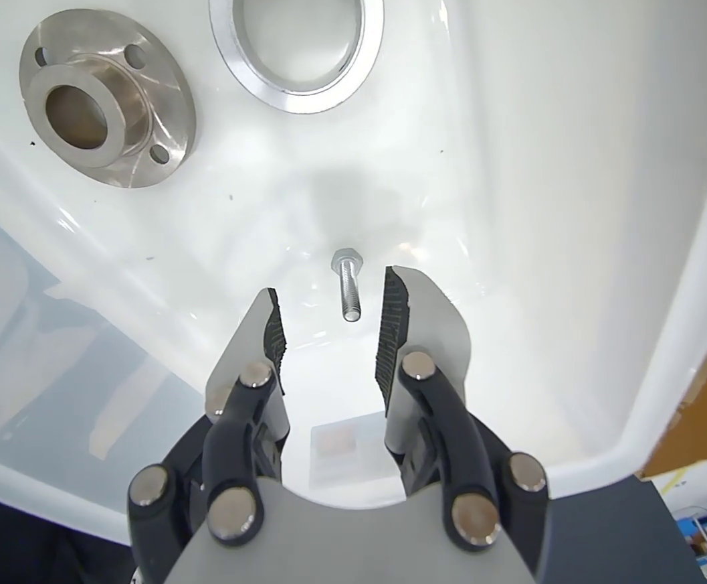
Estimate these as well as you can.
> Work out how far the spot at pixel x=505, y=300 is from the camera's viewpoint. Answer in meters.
approximately 0.183m
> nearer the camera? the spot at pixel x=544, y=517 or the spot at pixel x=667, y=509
the spot at pixel x=544, y=517
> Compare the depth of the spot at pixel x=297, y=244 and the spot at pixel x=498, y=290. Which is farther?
the spot at pixel x=498, y=290
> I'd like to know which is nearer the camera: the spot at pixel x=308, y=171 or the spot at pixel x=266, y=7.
the spot at pixel x=266, y=7
